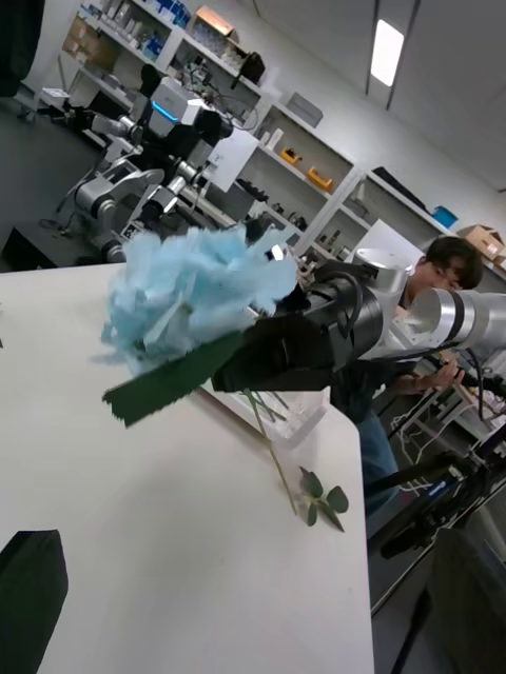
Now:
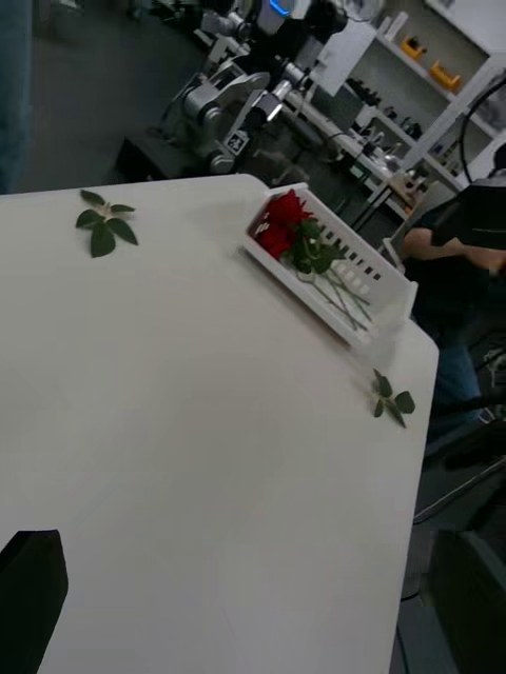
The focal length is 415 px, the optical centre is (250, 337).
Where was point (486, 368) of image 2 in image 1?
[396, 435]
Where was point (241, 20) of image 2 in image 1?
[133, 124]
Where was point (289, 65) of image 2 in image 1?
[182, 164]
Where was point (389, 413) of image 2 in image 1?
[324, 517]
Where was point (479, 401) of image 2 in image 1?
[398, 476]
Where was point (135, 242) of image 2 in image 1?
[1, 344]
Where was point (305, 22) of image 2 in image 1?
[194, 128]
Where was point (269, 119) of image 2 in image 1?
[165, 211]
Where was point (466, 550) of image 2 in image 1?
on the gripper
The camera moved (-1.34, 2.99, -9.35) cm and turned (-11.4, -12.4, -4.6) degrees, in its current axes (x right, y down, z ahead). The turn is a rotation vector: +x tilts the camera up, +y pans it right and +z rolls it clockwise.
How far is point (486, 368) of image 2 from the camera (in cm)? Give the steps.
Same point in image 1: (396, 435)
Lens distortion: small
Without the rotation = (396, 435) rotated by (11.4, 12.4, 4.6) degrees = (495, 372)
Disparity in x = 495 − 486 = 9 px, too small to triangulate
Estimated depth ≈ 376.7 cm
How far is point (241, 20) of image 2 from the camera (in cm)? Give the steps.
Same point in image 1: (133, 124)
Lens distortion: too large to triangulate
Estimated depth ≈ 207.9 cm
